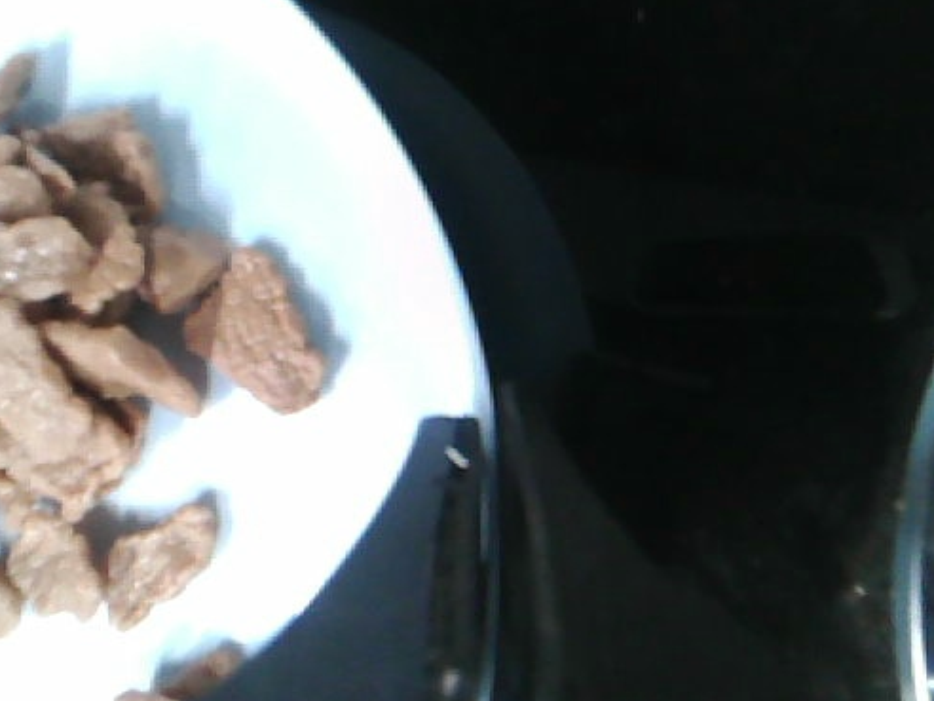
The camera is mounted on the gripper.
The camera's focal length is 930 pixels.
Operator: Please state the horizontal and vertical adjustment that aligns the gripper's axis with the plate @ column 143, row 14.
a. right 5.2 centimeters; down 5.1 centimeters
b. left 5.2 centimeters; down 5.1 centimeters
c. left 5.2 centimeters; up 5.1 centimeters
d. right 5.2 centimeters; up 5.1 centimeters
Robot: c
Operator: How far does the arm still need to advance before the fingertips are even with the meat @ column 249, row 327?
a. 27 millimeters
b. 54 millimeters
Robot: a
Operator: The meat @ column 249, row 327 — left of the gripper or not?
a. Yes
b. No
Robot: a
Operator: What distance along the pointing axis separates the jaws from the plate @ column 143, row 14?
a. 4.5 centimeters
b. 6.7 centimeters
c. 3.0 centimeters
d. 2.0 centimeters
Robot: a
